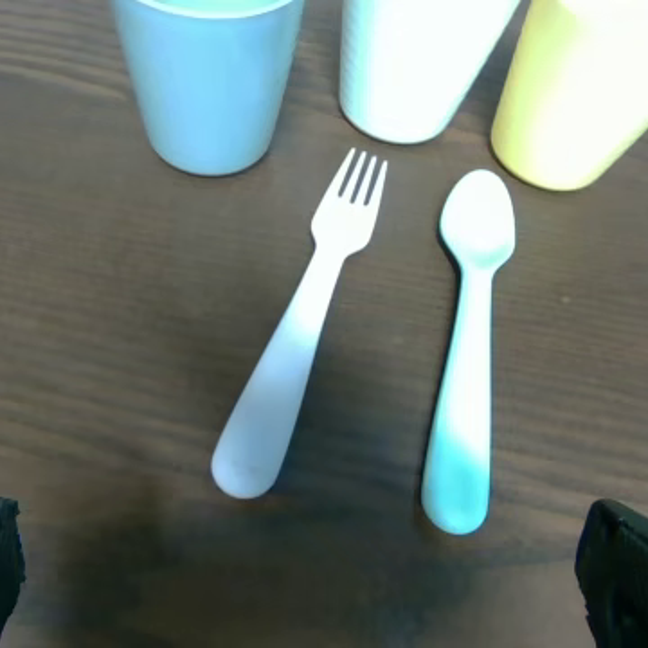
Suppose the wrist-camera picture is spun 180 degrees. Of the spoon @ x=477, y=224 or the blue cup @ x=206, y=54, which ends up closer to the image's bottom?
The blue cup

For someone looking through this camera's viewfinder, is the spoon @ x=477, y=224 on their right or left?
Right

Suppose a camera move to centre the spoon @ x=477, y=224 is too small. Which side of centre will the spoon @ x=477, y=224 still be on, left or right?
Right

